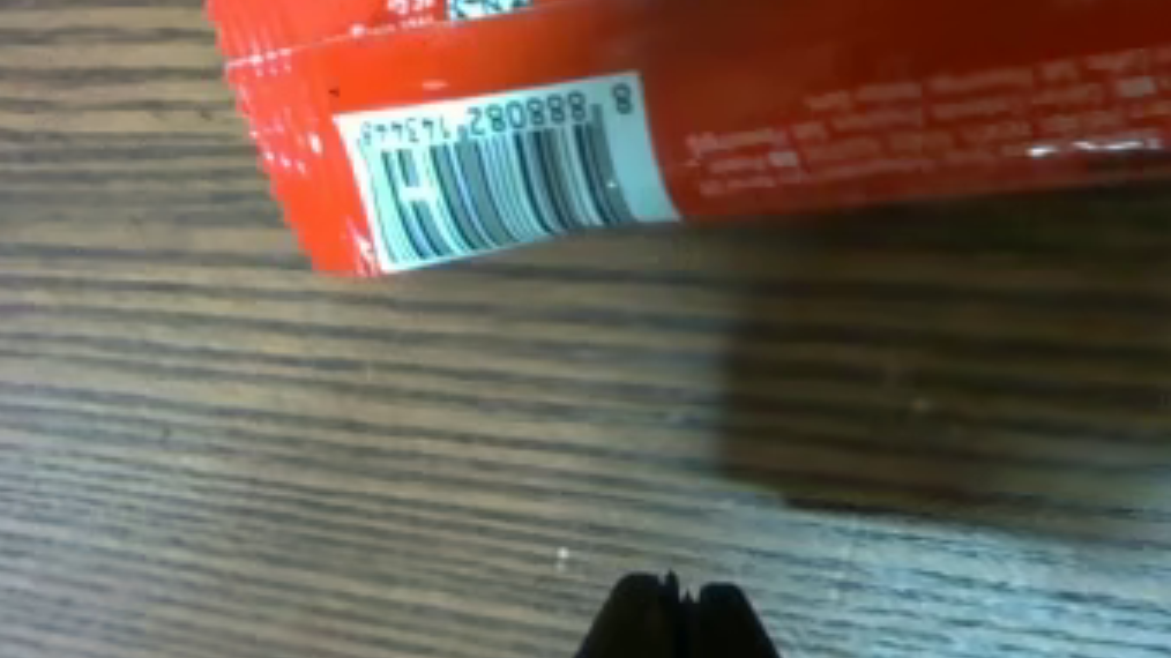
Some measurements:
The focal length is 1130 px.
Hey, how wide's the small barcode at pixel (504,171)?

approximately 1.4 cm

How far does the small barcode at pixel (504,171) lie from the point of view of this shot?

approximately 9.8 cm

